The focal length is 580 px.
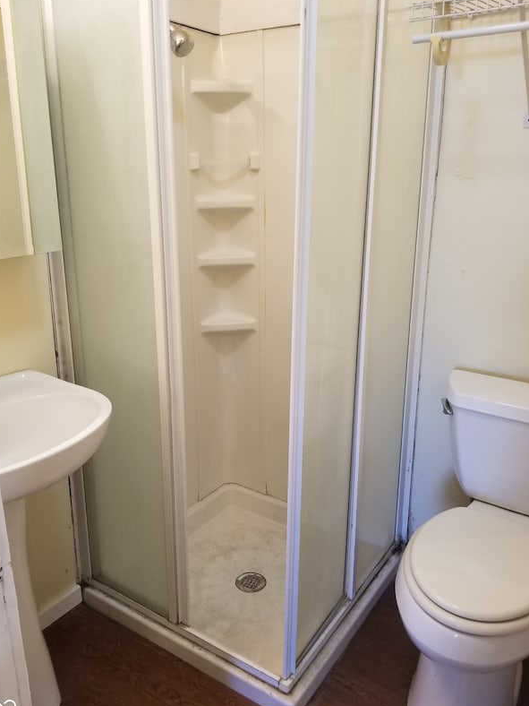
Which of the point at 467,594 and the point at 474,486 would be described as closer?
the point at 467,594

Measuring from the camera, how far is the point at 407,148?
1.70m

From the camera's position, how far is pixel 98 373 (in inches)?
68.8

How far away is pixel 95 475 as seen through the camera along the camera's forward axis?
186 cm

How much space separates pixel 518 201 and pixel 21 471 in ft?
5.03

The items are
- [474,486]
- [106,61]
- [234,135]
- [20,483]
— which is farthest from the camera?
[234,135]

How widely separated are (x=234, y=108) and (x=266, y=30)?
0.28 meters

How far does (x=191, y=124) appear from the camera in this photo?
80.0 inches

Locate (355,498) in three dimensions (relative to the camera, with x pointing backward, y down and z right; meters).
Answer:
(-1.79, 0.45, 0.28)

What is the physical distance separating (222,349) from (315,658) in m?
1.18

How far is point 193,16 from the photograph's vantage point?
1911 millimetres

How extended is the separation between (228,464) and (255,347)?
1.88 feet

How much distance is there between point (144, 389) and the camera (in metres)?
1.65

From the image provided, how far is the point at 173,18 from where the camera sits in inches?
72.4

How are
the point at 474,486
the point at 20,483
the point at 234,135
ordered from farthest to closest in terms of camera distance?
the point at 234,135 → the point at 474,486 → the point at 20,483

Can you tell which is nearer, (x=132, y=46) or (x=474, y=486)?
(x=132, y=46)

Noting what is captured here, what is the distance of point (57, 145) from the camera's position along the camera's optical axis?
160 centimetres

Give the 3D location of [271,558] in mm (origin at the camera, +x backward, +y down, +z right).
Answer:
(-2249, 797, 28)

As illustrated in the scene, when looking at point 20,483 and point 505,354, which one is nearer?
point 20,483

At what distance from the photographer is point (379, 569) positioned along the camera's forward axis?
210 centimetres

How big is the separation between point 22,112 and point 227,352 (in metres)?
1.20

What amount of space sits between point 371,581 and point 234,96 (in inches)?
70.3

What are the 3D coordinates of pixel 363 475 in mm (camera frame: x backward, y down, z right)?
(-1826, 385, 313)
